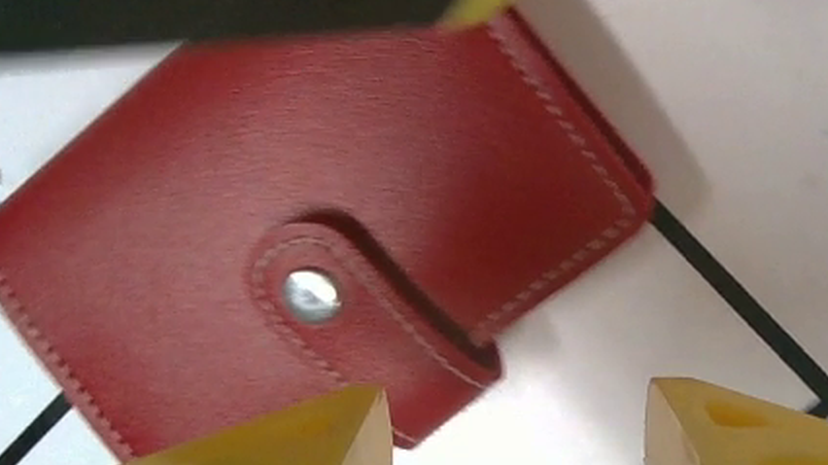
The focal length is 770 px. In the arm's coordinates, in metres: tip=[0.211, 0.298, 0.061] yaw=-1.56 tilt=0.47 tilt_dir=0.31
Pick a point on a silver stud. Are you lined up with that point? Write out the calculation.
Silver stud: at (310, 290)
Where the gripper would land: (553, 319)
Offset right in the image ≈ -0.038 m
Offset up in the image ≈ 0.009 m
Image right, in the arm's axes = (cos(yaw), sin(yaw)) = (cos(-1.56), sin(-1.56)) = (0.011, -1.000)
Image up, in the arm's axes = (-sin(yaw), cos(yaw)) = (1.000, 0.011)
Move = offset right × image right + offset up × image up = -0.038 × (0.011, -1.000) + 0.009 × (1.000, 0.011) = (0.009, 0.038) m
Target = tip + move = (0.211, 0.298) + (0.009, 0.038) = (0.220, 0.336) m
Distance to move = √(0.009² + 0.038²) = 0.039 m
Lined up (within 0.02 m)? 0.039 ≥ 0.02, so no
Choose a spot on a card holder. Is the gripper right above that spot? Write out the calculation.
Card holder: at (327, 191)
Where the gripper would land: (553, 319)
Offset right in the image ≈ -0.035 m
Offset up in the image ≈ 0.026 m
Image right, in the arm's axes = (cos(yaw), sin(yaw)) = (cos(-1.56), sin(-1.56)) = (0.011, -1.000)
Image up, in the arm's axes = (-sin(yaw), cos(yaw)) = (1.000, 0.011)
Move = offset right × image right + offset up × image up = -0.035 × (0.011, -1.000) + 0.026 × (1.000, 0.011) = (0.026, 0.035) m
Target = tip + move = (0.211, 0.298) + (0.026, 0.035) = (0.237, 0.333) m
Distance to move = √(0.026² + 0.035²) = 0.044 m
Lined up (within 0.02 m)? 0.044 ≥ 0.02, so no
